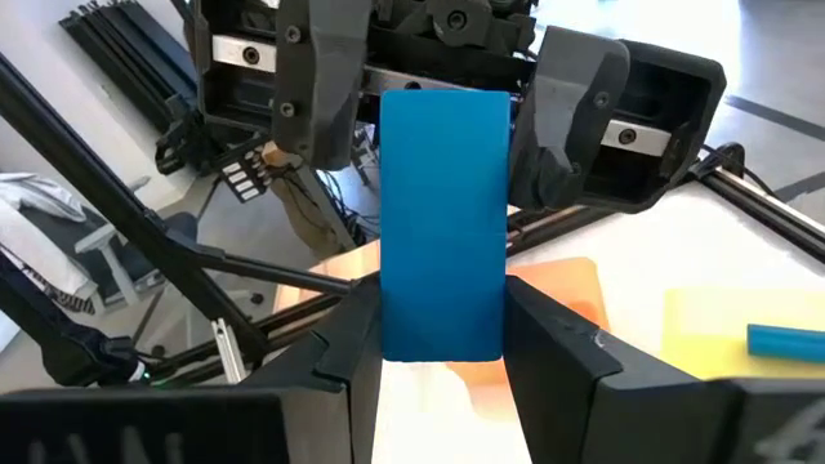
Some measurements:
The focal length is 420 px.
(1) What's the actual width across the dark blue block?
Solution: 0.029 metres or so.
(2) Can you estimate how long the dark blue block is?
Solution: Roughly 0.064 metres.
